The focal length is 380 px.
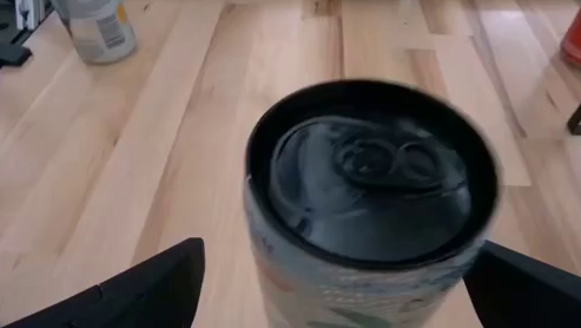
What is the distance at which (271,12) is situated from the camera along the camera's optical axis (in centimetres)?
44.8

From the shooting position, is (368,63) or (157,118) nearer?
(157,118)

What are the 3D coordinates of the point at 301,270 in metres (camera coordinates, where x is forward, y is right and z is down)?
(0.076, 0.002, 0.022)

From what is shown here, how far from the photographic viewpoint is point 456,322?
0.688ft

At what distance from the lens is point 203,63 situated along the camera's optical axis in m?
0.38

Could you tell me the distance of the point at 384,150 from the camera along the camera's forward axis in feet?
0.29

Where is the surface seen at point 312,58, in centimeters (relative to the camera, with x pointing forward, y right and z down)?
(38.5, 2.2, -10.4)

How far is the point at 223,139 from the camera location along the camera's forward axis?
0.31 metres

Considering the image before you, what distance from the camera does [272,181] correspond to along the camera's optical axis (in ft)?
0.27

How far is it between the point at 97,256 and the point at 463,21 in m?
0.43

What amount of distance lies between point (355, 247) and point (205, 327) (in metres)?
0.17

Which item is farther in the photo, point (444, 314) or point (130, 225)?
point (130, 225)

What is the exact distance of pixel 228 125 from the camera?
0.32 metres

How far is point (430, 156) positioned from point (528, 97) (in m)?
0.32

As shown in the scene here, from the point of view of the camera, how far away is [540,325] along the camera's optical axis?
0.07 m

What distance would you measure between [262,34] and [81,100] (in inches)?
7.42

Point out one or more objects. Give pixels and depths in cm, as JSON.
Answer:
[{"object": "black-topped can", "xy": [369, 223], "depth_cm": 7.5}]

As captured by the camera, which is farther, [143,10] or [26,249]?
[143,10]
